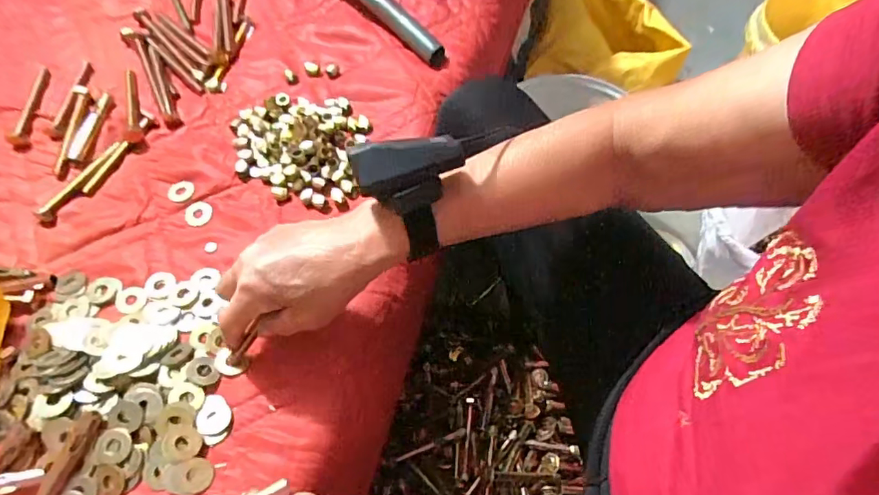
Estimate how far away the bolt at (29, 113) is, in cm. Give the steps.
Endpoints: (50, 71), (13, 149)
True size ≈ 8.6 cm
Size in the image = sqrt((50 - 13)^2 + (149 - 71)^2) = 86 px
Focal length ≈ 500 px
Distance = focal length * true size / size in the image = 500 * 8.6 / 86 = 50.0 cm
